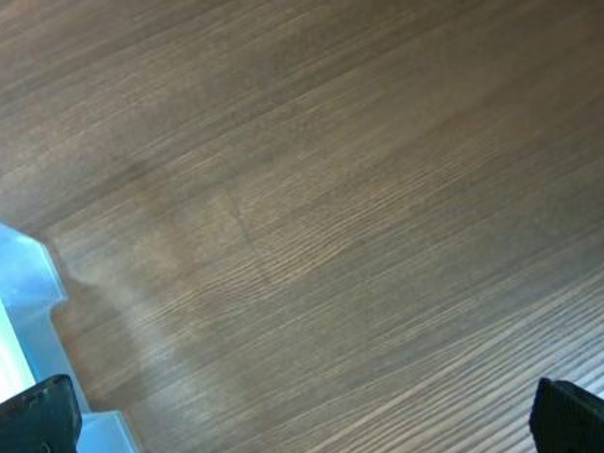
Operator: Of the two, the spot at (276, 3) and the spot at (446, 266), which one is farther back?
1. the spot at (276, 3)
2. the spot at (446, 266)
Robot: 1
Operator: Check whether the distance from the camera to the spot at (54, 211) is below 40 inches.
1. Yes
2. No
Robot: 1
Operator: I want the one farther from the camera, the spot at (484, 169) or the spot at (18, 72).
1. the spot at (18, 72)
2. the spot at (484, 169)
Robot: 1
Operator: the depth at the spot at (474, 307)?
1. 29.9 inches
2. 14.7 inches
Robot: 2
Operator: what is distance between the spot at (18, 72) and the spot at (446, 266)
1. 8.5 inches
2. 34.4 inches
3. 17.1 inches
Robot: 3
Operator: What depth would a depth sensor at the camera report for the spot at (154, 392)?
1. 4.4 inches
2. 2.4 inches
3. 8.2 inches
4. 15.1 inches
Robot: 4
